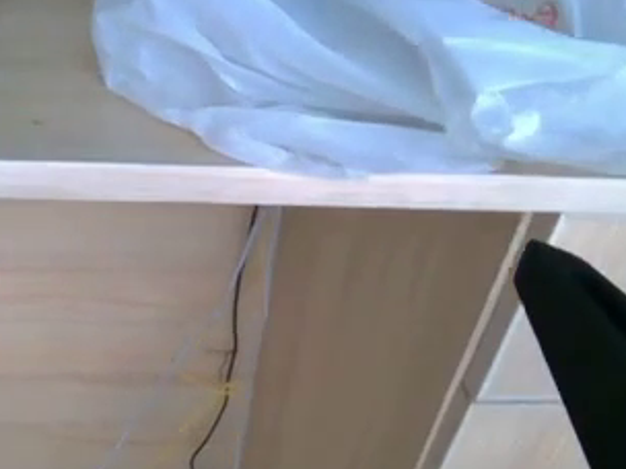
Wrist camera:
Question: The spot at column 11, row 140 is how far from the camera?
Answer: about 27.3 cm

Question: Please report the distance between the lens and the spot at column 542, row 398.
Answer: about 40.8 cm

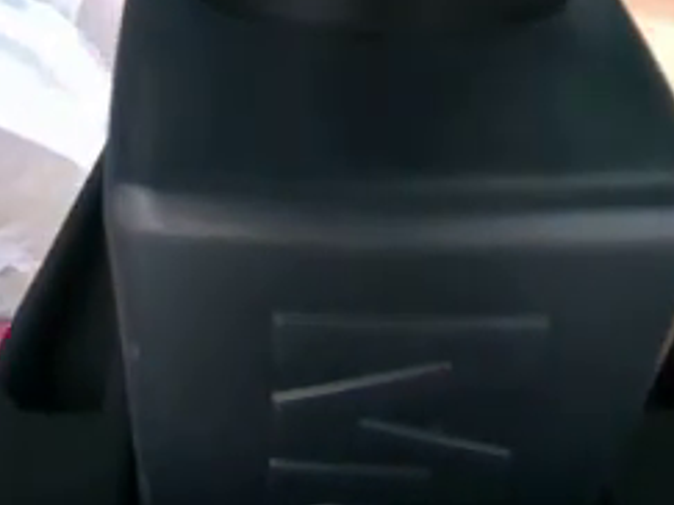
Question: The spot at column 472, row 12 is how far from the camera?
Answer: about 6.3 cm

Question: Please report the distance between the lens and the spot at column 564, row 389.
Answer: about 6.4 cm

